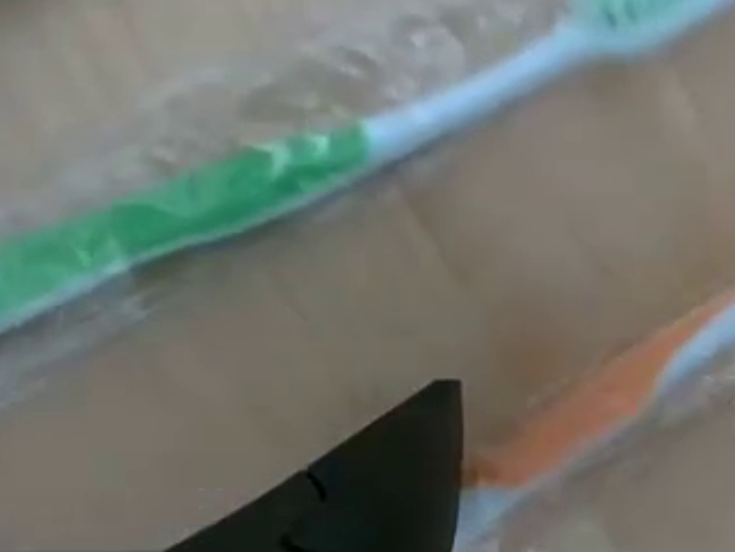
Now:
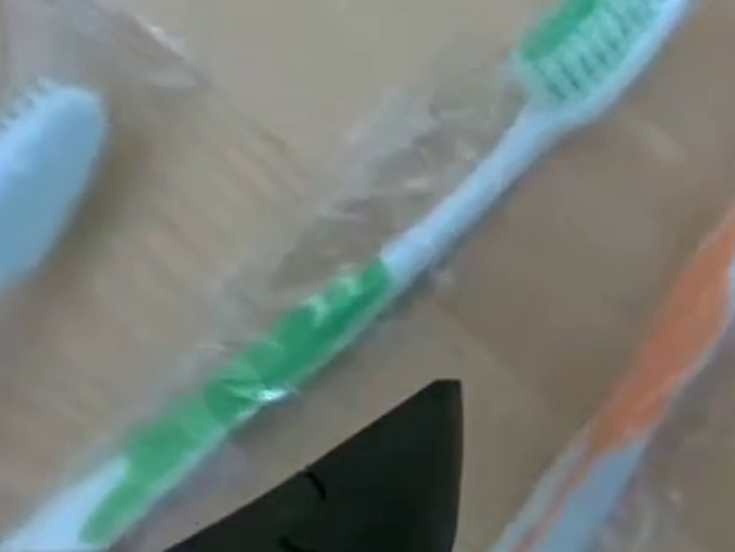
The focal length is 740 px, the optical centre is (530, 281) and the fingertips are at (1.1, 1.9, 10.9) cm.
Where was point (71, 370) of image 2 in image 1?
out of view
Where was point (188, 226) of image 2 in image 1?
[142, 15]
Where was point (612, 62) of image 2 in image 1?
[673, 3]
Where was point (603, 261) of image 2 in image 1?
[593, 207]
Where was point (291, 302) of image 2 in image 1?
[248, 141]
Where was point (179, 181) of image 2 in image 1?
out of view
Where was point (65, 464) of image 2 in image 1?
out of view
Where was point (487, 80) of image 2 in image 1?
out of view
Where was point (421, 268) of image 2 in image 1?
[405, 150]
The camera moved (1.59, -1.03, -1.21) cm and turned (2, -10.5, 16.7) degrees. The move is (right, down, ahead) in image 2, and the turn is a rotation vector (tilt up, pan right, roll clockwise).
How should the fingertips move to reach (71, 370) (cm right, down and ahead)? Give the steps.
Match in image 1: out of view, so can't triangulate
Estimated depth ~ 12.4 cm
Right of the camera = (x - centre x) * depth / focal length = (71 - 530) * 12.4 / 740 = -7.7 cm
Down from the camera = (y - centre y) * depth / focal length = (370 - 281) * 12.4 / 740 = 1.5 cm
Offset = (right, down, depth) - fingertips = (-7.7, 1.5, 12.4) - (1.1, 1.9, 10.9) = (-8.8, -0.4, 1.5) cm
Between the fingers? no
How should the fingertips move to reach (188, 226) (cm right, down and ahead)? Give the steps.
Match in image 1: (142, 15)
Lens distortion: small
Corrected for the turn = (142, 15) rotated by (-2, 10.5, -16.7) degrees = (253, 156)
Shift in y = 156 - 226 = -70 px
Pixels from centre = 156 - 281 = -125 px
Depth = (focal length * move down - pixels from centre * move ahead) / shift = (740 * (-1.03) - (-125) * (-1.21)) / (-70) = (-762.2 - 151.25) / (-70) = -913.45 / (-70) = 13.0 cm
Right of the camera = (x - centre x) * depth / focal length = (188 - 530) * 13.0 / 740 = -6.0 cm
Down from the camera = (y - centre y) * depth / focal length = (226 - 281) * 13.0 / 740 = -1.0 cm
Offset = (right, down, depth) - fingertips = (-6.0, -1.0, 13.0) - (1.1, 1.9, 10.9) = (-7.1, -2.9, 2.1) cm
Between the fingers? no
